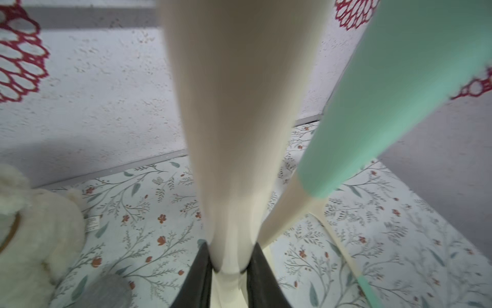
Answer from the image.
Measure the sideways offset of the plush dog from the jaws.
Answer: left by 264 mm
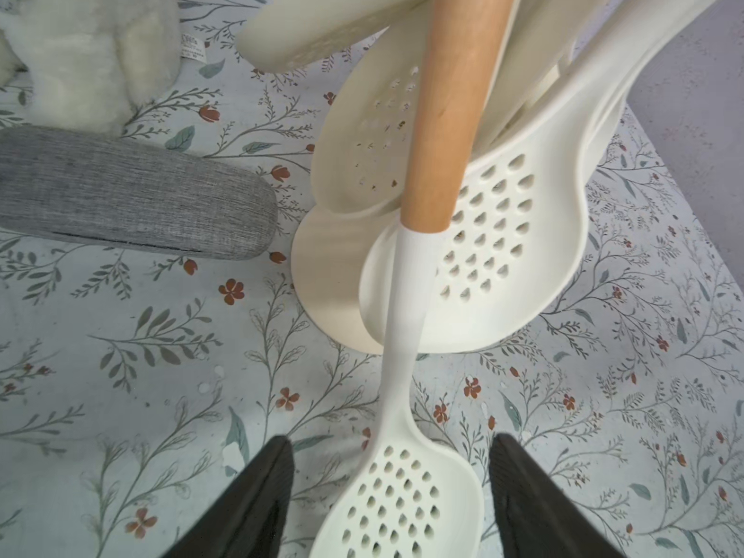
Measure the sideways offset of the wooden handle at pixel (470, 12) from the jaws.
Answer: right by 15 mm
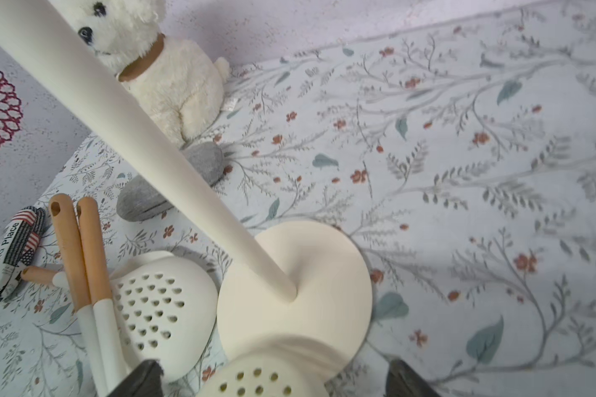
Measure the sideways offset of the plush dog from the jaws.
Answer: left by 184 mm
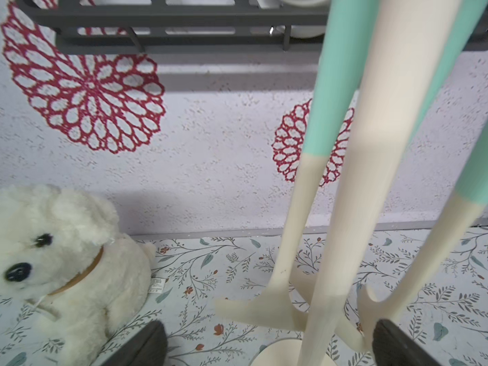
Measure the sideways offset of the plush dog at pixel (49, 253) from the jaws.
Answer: left by 229 mm
